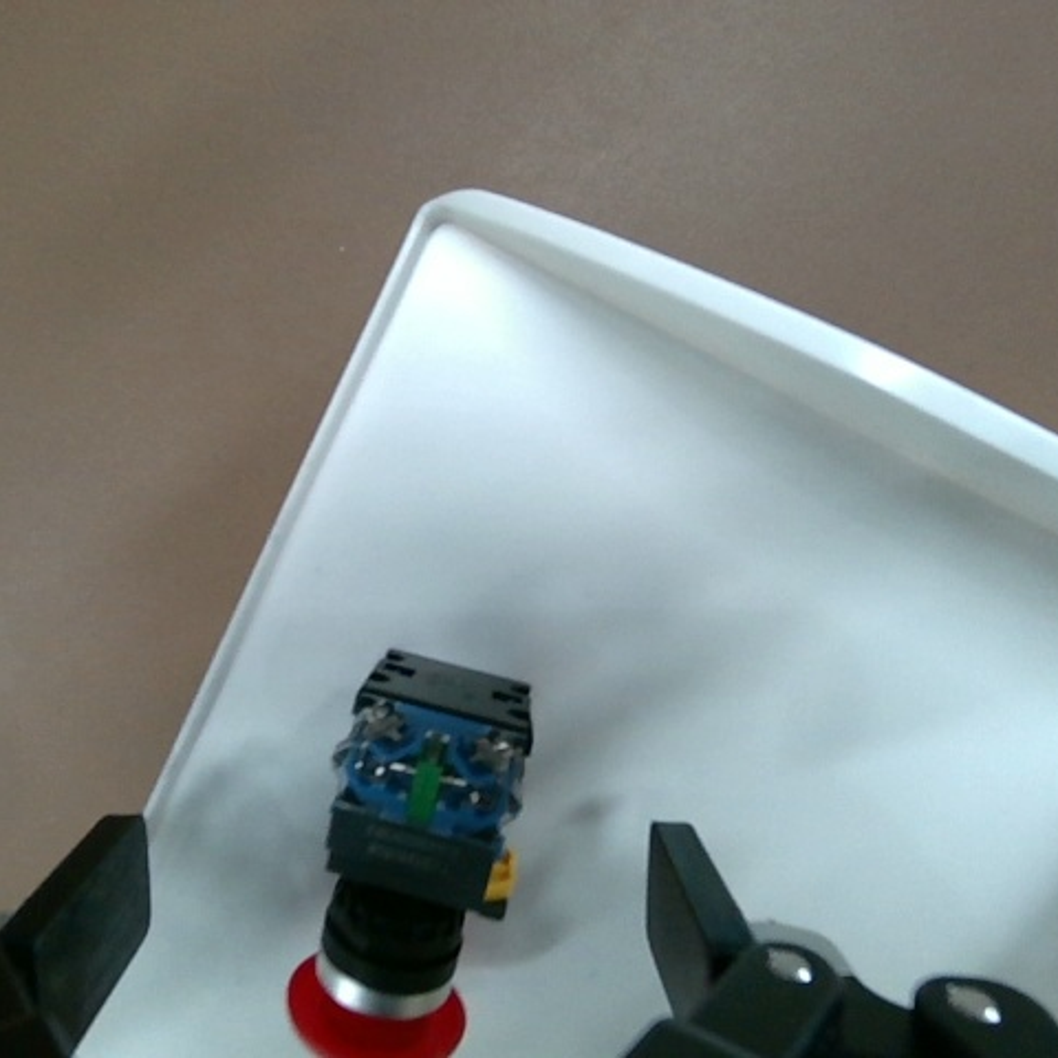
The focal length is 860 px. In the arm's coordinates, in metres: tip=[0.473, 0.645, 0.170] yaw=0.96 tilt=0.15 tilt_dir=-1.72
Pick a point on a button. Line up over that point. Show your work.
Button: at (422, 805)
Where the gripper would land: (407, 837)
Offset right in the picture ≈ 0.003 m
Offset up in the picture ≈ 0.007 m
Picture right, in the arm's axes = (cos(yaw), sin(yaw)) = (cos(0.96), sin(0.96)) = (0.574, 0.819)
Picture up, in the arm's axes = (-sin(yaw), cos(yaw)) = (-0.819, 0.574)
Move = offset right * picture right + offset up * picture up = 0.003 * (0.574, 0.819) + 0.007 * (-0.819, 0.574) = (-0.004, 0.006) m
Goal = tip + move = (0.473, 0.645) + (-0.004, 0.006) = (0.469, 0.651) m
Distance to move = sqrt((-0.004)^2 + 0.006^2) = 0.007 m
Already lined up (within 0.02 m)? 0.007 < 0.02, so yes
